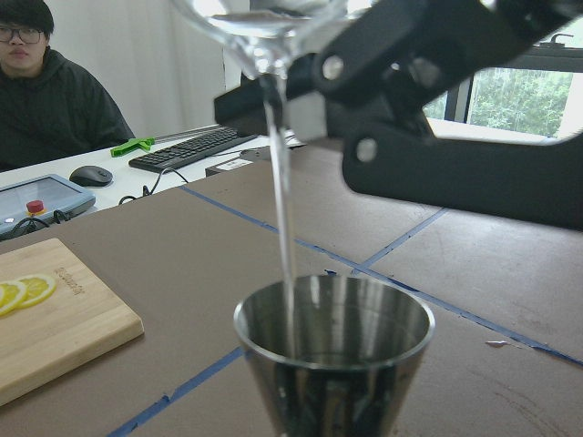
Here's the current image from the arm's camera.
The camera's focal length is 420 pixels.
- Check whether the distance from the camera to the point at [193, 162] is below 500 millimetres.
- no
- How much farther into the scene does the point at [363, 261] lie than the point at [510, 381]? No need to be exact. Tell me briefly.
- About 173 millimetres further away.
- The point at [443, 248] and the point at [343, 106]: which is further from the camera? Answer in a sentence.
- The point at [443, 248] is more distant.
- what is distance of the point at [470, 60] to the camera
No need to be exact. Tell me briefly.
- 125 millimetres.
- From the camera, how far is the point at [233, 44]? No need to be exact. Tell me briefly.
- Looks like 164 millimetres.
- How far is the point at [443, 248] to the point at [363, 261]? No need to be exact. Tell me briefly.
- 113 millimetres or so.
